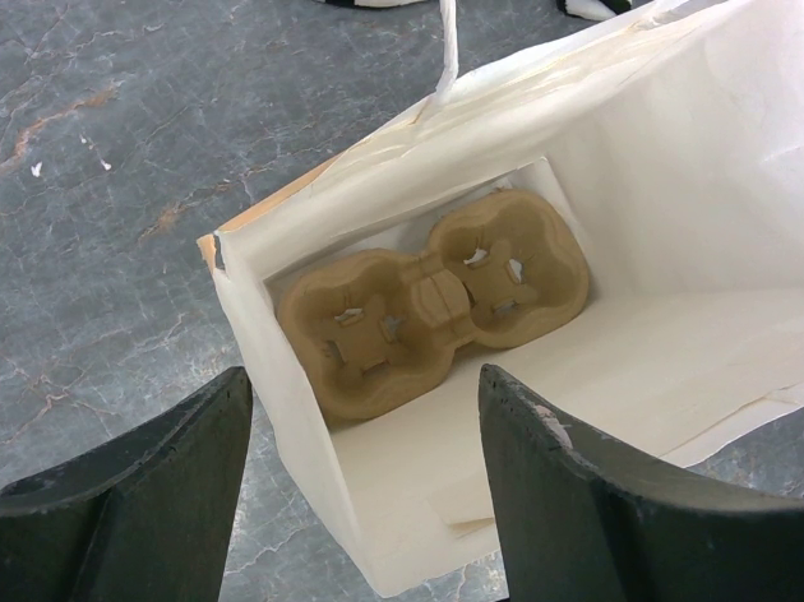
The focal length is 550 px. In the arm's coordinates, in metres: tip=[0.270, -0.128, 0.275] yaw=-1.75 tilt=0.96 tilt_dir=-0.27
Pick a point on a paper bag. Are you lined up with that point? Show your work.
Paper bag: at (697, 126)
Spot straight below the gripper: (326, 362)
Offset right in the image ≈ 0.163 m
Offset up in the image ≈ 0.107 m
Image right, in the arm's axes = (cos(yaw), sin(yaw)) = (cos(-1.75), sin(-1.75)) = (-0.178, -0.984)
Image up, in the arm's axes = (-sin(yaw), cos(yaw)) = (0.984, -0.178)
Move = offset right × image right + offset up × image up = 0.163 × (-0.178, -0.984) + 0.107 × (0.984, -0.178) = (0.076, -0.179) m
Target = tip + move = (0.270, -0.128) + (0.076, -0.179) = (0.346, -0.307) m
Length of the move = √(0.076² + (-0.179)²) = 0.194 m
Lined up (within 0.02 m)? 0.194 ≥ 0.02, so no
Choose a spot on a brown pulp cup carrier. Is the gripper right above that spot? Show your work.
Brown pulp cup carrier: at (382, 313)
Spot straight below the gripper: (326, 362)
Offset right in the image ≈ 0.034 m
Offset up in the image ≈ 0.030 m
Image right, in the arm's axes = (cos(yaw), sin(yaw)) = (cos(-1.75), sin(-1.75)) = (-0.178, -0.984)
Image up, in the arm's axes = (-sin(yaw), cos(yaw)) = (0.984, -0.178)
Move = offset right × image right + offset up × image up = 0.034 × (-0.178, -0.984) + 0.030 × (0.984, -0.178) = (0.023, -0.039) m
Target = tip + move = (0.270, -0.128) + (0.023, -0.039) = (0.293, -0.167) m
Length of the move = √(0.023² + (-0.039)²) = 0.045 m
Lined up (within 0.02 m)? 0.045 ≥ 0.02, so no
